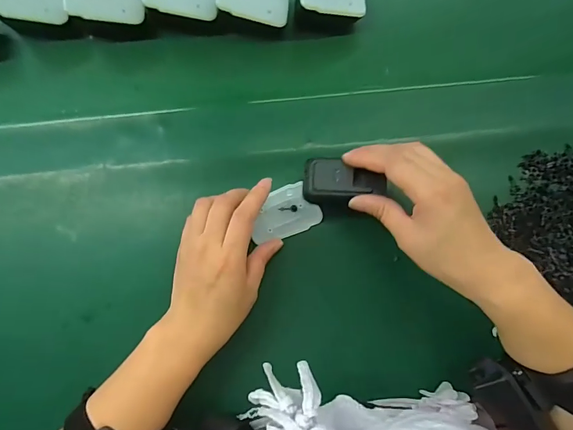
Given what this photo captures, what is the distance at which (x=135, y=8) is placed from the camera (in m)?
0.347

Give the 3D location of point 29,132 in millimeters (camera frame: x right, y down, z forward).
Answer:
(-240, -77, 342)

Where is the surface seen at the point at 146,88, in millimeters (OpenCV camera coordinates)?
(-148, -134, 389)

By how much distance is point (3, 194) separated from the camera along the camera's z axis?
0.351 m

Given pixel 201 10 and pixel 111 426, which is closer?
pixel 111 426

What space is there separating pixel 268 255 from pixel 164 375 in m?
0.124

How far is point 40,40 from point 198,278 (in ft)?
0.980

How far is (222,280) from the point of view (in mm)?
279

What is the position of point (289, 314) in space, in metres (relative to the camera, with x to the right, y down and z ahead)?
(0.003, 0.098, 0.363)

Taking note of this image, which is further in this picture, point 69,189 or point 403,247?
point 69,189

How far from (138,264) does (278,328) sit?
0.487ft

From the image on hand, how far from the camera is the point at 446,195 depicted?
25.3 cm

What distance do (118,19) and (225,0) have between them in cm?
10.4

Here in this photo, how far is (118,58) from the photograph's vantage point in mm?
377

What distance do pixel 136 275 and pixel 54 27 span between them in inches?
9.75

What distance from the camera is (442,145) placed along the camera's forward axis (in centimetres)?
37.5

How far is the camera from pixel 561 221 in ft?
1.147

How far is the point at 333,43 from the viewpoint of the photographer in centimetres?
38.5

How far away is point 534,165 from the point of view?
1.173 feet
